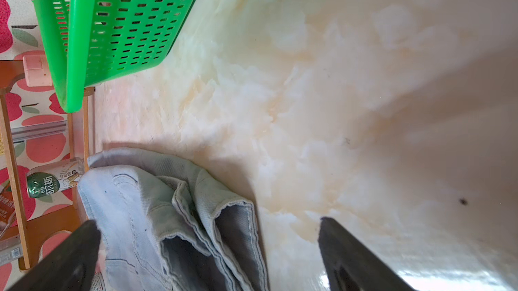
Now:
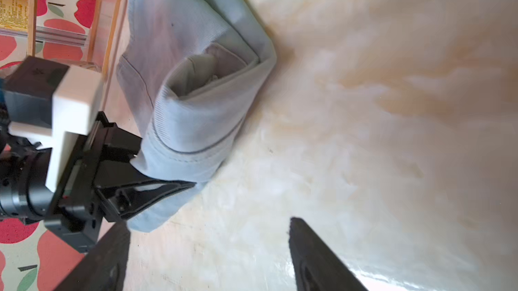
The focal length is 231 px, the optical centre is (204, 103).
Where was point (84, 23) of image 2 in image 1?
[60, 111]
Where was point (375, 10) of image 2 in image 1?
[271, 151]
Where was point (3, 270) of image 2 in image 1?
out of view
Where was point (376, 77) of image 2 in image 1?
[287, 206]
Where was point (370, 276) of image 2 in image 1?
out of view
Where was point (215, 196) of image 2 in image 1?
out of view
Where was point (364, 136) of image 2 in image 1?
[293, 254]
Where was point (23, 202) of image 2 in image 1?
moved
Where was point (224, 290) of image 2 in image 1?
out of view
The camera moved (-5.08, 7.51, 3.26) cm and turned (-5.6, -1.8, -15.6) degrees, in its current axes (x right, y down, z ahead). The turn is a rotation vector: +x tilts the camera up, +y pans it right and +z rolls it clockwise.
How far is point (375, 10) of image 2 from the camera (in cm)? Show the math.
Match in image 1: (271, 151)
Lens distortion: small, but non-square pixels can throw off triangulation
Estimated depth ≈ 12.7 cm
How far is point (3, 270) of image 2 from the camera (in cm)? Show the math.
Match in image 1: out of view, so can't triangulate
Estimated depth ≈ 65.1 cm
